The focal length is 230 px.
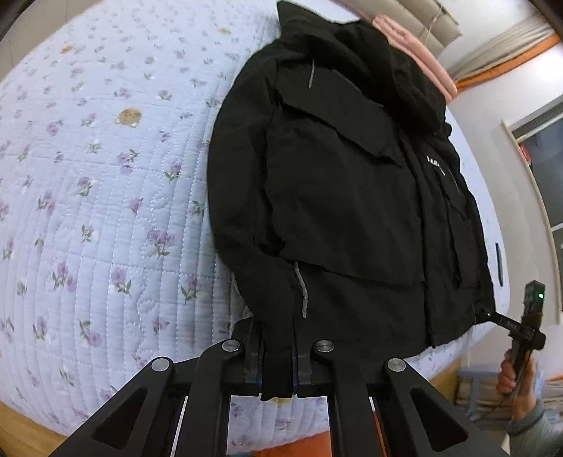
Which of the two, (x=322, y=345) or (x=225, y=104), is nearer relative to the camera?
(x=322, y=345)

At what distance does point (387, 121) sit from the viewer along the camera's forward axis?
0.27 m

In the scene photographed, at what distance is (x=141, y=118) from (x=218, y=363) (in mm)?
175

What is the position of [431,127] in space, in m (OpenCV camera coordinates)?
(0.251, -0.173, 0.297)

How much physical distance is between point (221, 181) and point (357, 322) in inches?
5.79

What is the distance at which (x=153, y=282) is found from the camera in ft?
0.38

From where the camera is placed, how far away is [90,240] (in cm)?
10.1

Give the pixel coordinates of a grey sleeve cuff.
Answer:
(535,418)

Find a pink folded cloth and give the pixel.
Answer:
(415, 49)

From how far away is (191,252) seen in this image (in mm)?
133

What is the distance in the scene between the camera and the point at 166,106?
6.01 inches

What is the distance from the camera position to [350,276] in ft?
0.55

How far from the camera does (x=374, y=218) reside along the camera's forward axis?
185 mm

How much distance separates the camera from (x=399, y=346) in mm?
188

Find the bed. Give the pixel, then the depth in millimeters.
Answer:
[98, 209], 109 millimeters

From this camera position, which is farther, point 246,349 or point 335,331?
point 335,331

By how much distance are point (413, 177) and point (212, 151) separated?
239mm

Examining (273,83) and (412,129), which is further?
(412,129)

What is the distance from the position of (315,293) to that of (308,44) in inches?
12.16

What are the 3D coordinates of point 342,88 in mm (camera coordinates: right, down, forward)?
(76, -175, 241)

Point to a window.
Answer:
[561, 194]
